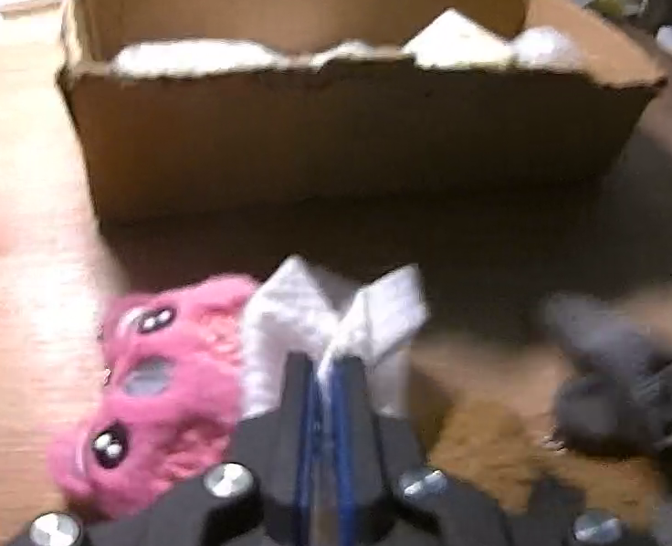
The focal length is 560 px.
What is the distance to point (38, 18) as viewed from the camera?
0.984 ft

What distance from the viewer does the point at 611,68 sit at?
0.258 meters

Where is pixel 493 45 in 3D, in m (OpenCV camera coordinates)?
(0.072, -0.102, 0.230)

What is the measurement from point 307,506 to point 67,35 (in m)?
0.162

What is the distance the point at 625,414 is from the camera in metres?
0.154

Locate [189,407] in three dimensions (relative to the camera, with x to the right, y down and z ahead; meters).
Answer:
(-0.033, 0.031, 0.121)

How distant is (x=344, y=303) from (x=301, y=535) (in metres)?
0.076

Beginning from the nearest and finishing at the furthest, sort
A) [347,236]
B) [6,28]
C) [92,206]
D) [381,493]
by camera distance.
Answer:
1. [381,493]
2. [92,206]
3. [347,236]
4. [6,28]

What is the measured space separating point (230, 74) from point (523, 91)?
11.3 cm

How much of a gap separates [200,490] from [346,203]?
0.164 metres

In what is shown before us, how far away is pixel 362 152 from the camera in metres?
0.205

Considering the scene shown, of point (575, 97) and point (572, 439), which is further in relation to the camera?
point (575, 97)

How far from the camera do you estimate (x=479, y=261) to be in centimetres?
21.8

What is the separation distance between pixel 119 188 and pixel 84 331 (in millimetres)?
53

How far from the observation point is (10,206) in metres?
0.193

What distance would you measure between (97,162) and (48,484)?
0.104 m

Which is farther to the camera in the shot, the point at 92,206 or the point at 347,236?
the point at 347,236

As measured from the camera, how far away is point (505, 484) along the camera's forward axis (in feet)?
0.470

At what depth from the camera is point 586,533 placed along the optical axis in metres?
0.068

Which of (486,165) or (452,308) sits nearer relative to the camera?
(452,308)

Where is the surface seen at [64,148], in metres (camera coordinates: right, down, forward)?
(-0.119, -0.053, 0.221)

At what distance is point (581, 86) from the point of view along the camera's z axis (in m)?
0.205

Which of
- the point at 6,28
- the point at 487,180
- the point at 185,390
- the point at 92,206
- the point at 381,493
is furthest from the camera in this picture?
the point at 6,28
